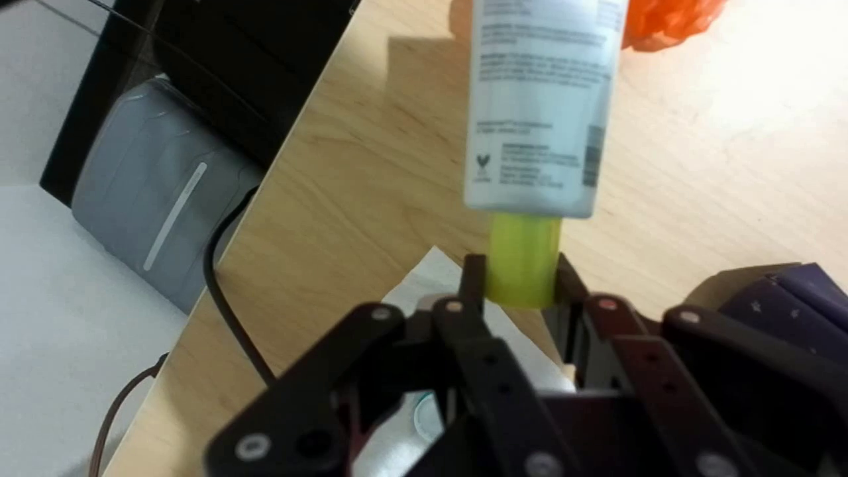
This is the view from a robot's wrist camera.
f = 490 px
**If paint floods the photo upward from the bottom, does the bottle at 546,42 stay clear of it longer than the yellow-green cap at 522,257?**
yes

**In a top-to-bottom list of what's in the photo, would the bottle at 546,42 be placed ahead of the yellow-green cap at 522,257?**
yes

